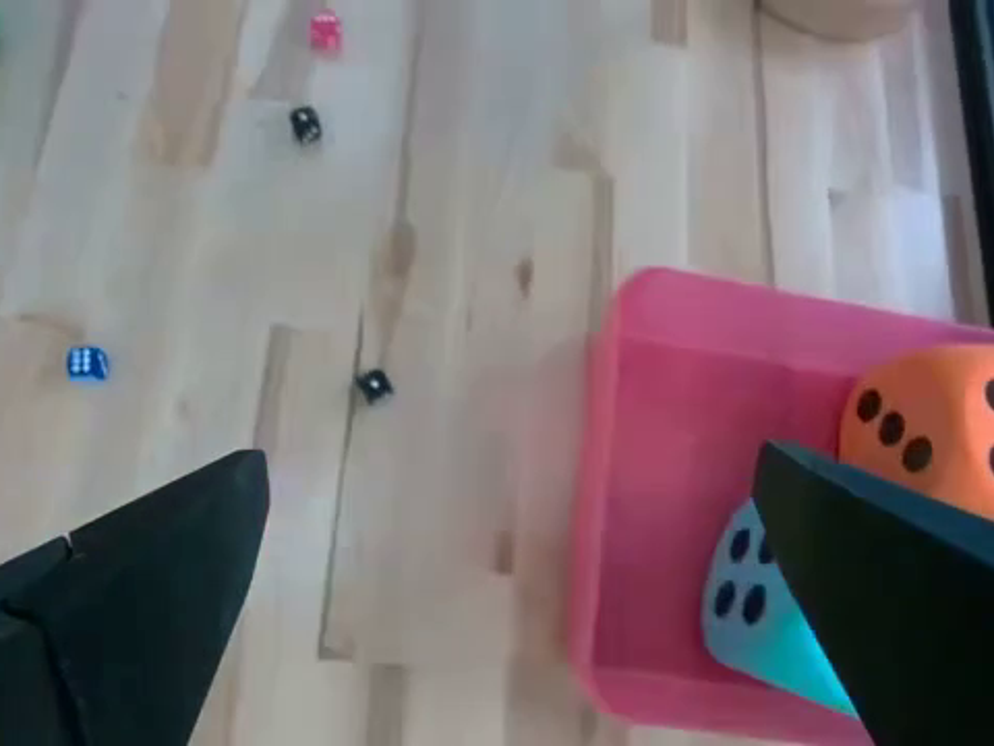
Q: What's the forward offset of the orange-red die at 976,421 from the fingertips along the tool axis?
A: About 160 mm
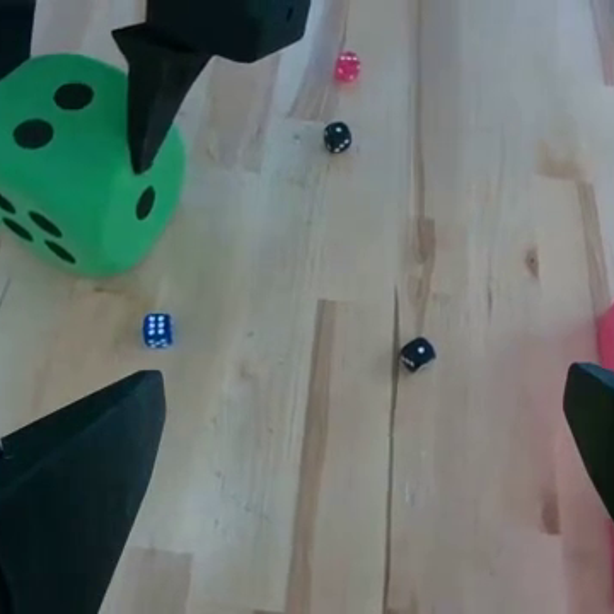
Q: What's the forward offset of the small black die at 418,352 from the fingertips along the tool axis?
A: About 169 mm
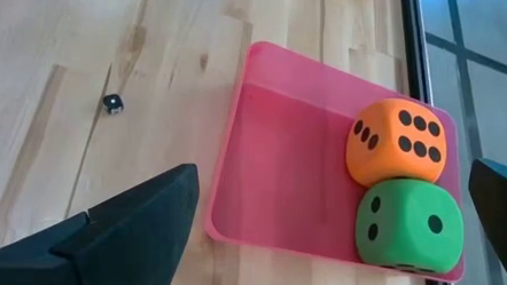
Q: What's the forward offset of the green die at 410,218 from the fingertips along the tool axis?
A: About 190 mm
